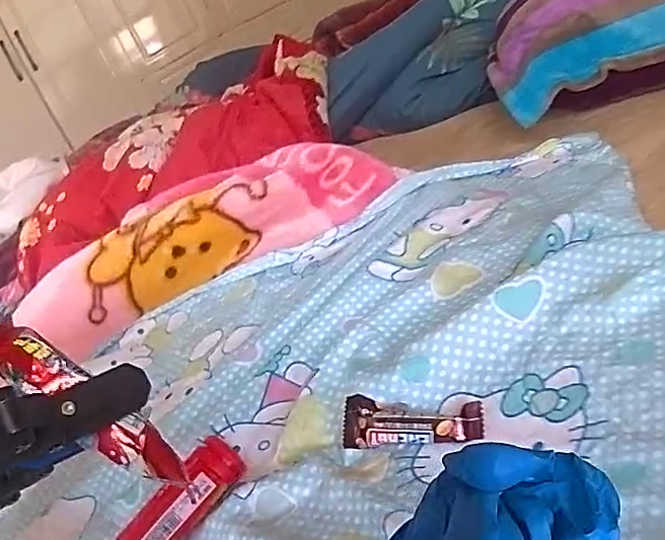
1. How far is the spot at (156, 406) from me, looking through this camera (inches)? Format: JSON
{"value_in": 19.9}
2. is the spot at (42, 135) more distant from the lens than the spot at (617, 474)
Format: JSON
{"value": true}
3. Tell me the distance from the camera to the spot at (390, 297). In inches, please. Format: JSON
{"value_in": 17.2}
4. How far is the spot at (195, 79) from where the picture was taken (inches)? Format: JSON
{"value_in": 68.1}
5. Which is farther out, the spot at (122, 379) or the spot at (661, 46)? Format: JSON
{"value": "spot at (661, 46)"}
